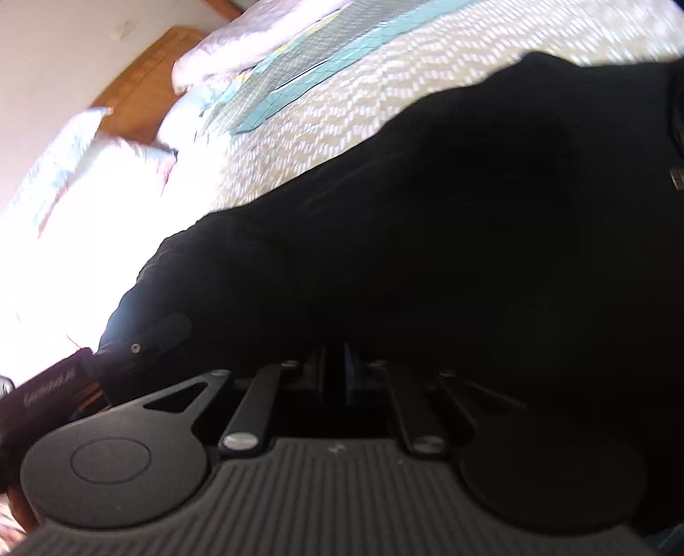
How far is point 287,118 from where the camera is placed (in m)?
0.368

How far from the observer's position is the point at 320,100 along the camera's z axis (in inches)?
12.96

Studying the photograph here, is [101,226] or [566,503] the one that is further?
[101,226]

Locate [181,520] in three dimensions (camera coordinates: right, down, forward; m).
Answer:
(-0.024, 0.038, 0.034)

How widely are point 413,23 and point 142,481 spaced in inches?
17.06

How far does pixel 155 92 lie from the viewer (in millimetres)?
1096

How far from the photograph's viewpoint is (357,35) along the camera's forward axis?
0.361 meters

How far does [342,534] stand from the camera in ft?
0.119

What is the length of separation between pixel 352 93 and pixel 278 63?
36.6 centimetres

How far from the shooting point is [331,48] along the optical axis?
0.396 meters

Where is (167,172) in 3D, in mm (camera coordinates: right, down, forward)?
(-528, -322, 845)

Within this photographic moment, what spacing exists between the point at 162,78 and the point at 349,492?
167.2cm

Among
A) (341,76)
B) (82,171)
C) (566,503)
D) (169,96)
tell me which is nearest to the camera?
(566,503)

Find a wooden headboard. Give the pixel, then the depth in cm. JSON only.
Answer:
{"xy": [141, 99], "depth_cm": 105.7}

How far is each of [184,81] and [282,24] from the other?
1.664 feet

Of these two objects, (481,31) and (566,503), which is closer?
(566,503)

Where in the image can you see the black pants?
(428, 235)

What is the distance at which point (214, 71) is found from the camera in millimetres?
954

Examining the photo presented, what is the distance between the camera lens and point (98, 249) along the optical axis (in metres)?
0.694
